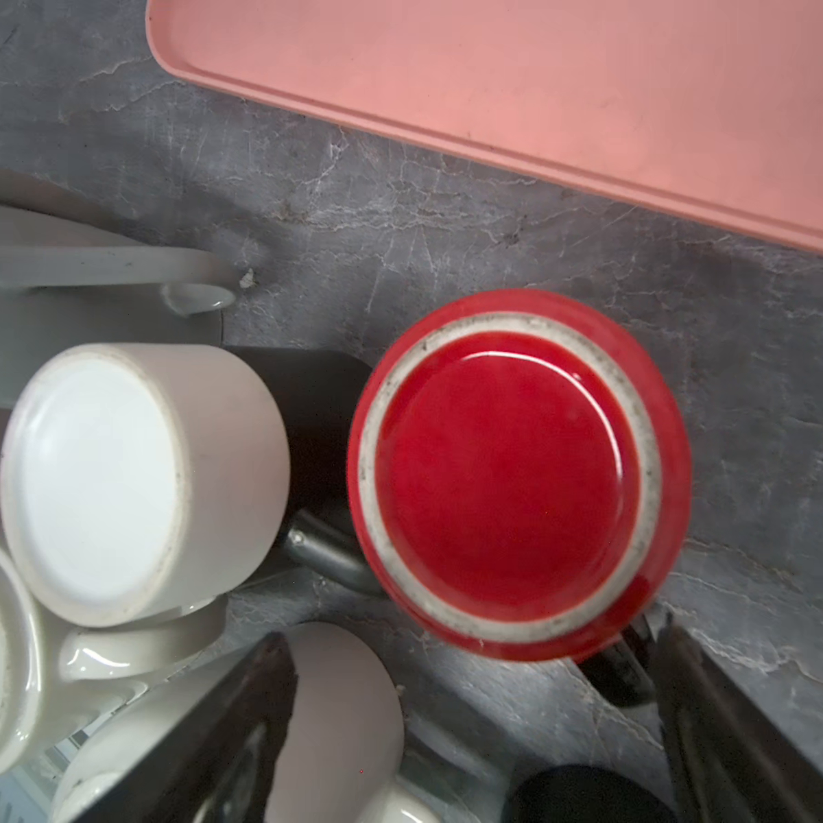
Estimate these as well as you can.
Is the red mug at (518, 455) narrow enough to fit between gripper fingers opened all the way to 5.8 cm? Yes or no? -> No.
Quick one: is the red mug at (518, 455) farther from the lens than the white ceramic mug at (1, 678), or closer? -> Closer.
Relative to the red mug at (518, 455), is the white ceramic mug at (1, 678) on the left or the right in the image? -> Left.
